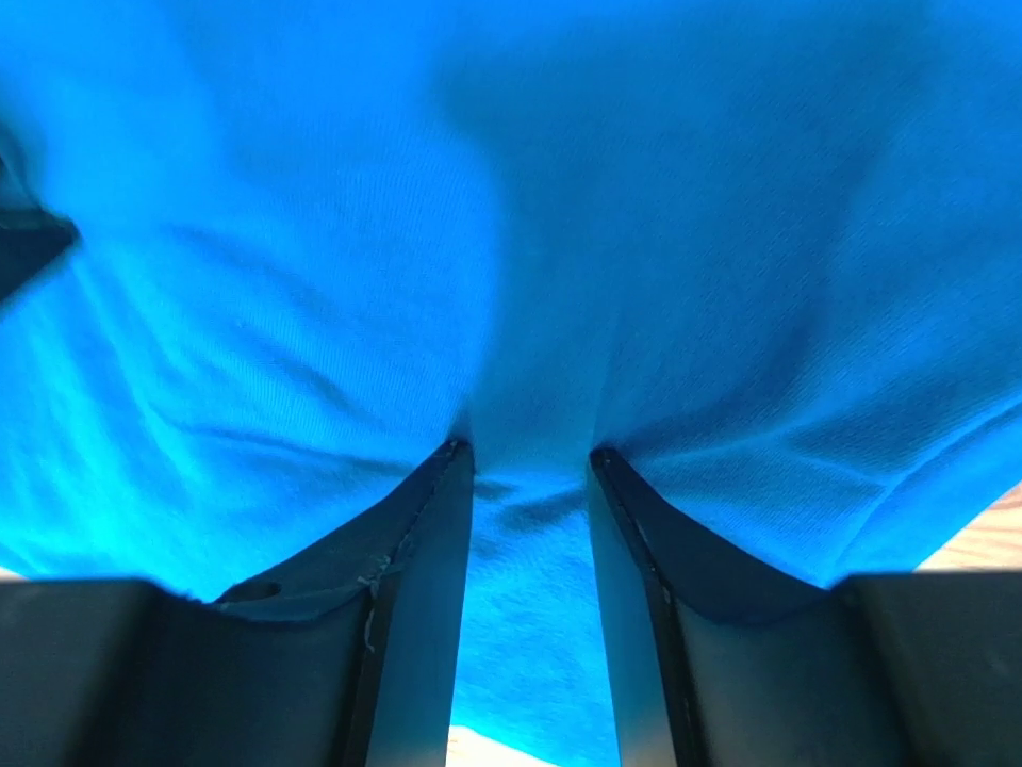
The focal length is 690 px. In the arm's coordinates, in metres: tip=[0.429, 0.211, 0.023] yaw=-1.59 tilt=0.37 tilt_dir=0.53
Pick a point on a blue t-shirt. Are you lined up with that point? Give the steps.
Blue t-shirt: pixel (790, 243)
Going straight down, the gripper lands at: (530, 460)
Offset right in the image ≈ 0.045 m
Offset up in the image ≈ 0.052 m
Image right, in the arm's axes = (cos(yaw), sin(yaw)) = (cos(-1.59), sin(-1.59)) = (-0.019, -1.000)
Image up, in the arm's axes = (-sin(yaw), cos(yaw)) = (1.000, -0.019)
Move = offset right × image right + offset up × image up = 0.045 × (-0.019, -1.000) + 0.052 × (1.000, -0.019) = (0.051, -0.046) m
Goal = tip + move = (0.429, 0.211) + (0.051, -0.046) = (0.480, 0.165) m
Distance to move = √(0.051² + (-0.046)²) = 0.069 m
Lined up (within 0.02 m)? 0.069 ≥ 0.02, so no
